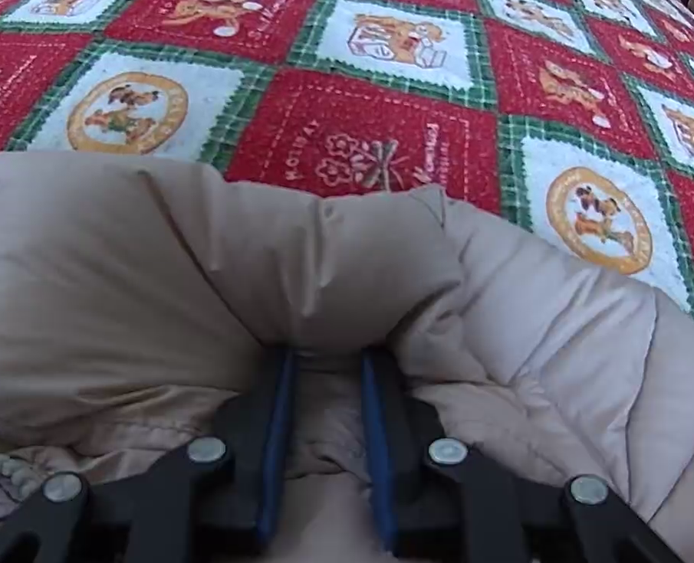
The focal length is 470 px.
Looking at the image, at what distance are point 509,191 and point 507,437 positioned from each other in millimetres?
99

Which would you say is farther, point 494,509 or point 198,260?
point 198,260

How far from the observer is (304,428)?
10.3 cm

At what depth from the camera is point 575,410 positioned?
0.344 ft

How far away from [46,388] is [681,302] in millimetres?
203

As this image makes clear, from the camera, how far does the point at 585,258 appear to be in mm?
152

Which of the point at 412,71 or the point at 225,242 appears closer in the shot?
the point at 225,242

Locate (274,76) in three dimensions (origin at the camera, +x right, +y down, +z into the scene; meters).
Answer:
(-0.030, -0.085, 0.181)

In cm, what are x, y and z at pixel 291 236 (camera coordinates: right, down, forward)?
(-1.3, -1.0, 10.7)

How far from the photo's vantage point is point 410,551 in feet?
0.229

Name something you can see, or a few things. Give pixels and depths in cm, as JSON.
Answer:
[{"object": "beige puffer jacket", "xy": [153, 274], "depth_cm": 10.1}]

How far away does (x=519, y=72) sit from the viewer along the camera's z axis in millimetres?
211

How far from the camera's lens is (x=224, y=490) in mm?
71

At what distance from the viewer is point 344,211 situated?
0.111 meters

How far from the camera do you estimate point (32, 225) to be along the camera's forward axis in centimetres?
9.3

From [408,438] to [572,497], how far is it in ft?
0.107

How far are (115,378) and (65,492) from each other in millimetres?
34

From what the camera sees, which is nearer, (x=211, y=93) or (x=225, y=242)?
(x=225, y=242)
